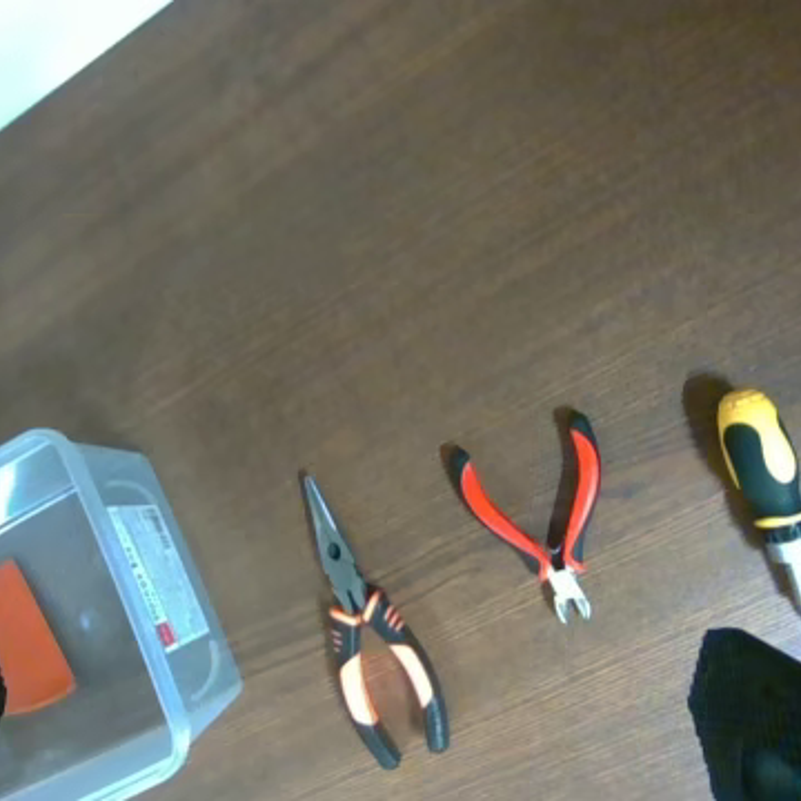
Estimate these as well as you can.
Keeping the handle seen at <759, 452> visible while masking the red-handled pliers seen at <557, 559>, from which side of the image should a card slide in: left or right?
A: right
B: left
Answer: B
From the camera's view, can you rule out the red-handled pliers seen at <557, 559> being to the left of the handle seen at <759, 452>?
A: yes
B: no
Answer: B
